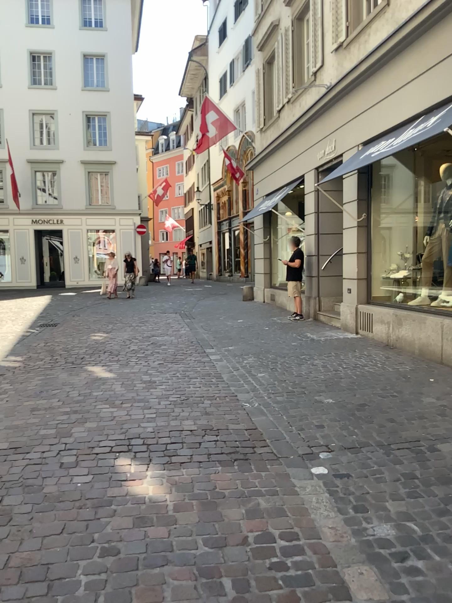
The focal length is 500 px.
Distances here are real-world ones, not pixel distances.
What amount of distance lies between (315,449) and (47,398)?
2482mm

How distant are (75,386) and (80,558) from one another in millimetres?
2866

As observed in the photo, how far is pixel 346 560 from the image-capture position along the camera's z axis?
217 centimetres

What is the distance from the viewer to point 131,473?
3004 mm

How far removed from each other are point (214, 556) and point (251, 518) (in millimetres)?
363

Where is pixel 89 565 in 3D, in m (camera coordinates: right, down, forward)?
(-0.58, 1.12, 2.12)

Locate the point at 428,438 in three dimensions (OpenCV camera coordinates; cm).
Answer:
(142, 97, 353)

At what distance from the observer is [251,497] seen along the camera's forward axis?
2.72m

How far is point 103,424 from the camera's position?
387cm

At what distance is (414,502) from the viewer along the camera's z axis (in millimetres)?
2672

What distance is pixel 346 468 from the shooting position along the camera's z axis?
3096 mm

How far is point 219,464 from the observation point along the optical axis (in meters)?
3.16

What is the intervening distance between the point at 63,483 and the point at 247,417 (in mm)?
1663

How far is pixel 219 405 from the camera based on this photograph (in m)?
4.44

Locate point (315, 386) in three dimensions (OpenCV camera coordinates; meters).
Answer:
(0.88, 0.86, 4.96)

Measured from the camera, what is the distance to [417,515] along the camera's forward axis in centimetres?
253
